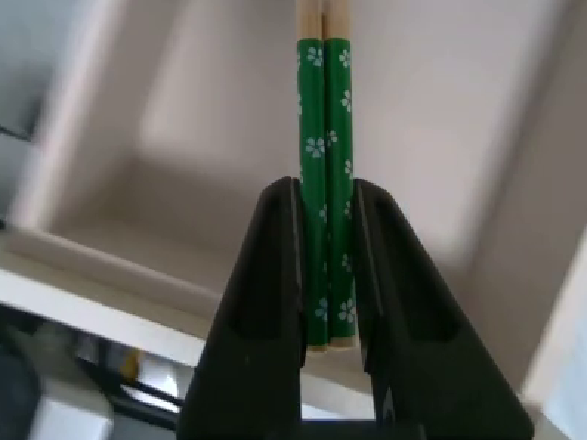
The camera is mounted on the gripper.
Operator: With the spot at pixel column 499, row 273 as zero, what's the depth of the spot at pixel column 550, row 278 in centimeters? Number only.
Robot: -6.1
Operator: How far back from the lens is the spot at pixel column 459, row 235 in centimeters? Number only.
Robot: 44.3
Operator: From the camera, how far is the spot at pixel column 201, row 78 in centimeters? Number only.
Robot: 41.9
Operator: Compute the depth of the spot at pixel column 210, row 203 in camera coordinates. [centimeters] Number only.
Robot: 43.7
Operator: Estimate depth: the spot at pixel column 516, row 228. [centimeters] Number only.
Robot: 37.0
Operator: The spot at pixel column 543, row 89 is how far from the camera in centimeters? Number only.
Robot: 39.7
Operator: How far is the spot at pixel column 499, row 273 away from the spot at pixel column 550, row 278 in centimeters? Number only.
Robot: 6.1
